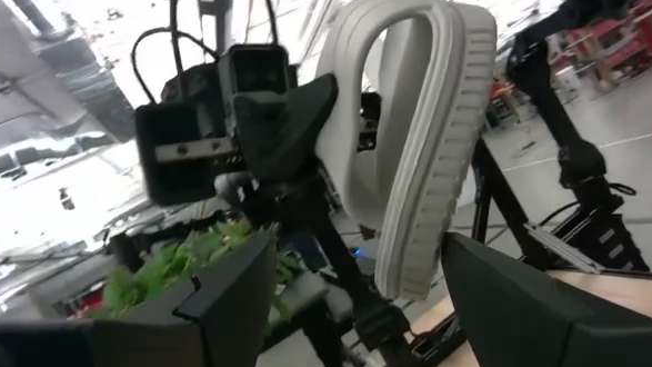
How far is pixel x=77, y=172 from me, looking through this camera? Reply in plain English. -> Around 390.6 cm.
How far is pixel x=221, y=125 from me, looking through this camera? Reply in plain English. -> Around 29.8 cm.
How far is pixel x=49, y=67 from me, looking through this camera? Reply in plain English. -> Around 242.4 cm.
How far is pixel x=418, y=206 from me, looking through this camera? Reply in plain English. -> Around 10.9 cm.
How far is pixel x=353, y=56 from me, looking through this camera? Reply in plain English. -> Around 16.0 cm.
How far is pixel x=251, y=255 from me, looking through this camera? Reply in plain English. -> Around 8.6 cm.
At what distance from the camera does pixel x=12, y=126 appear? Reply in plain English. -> Somewhere near 296.0 cm.
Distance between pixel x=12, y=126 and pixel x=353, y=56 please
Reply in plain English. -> About 384.8 cm.
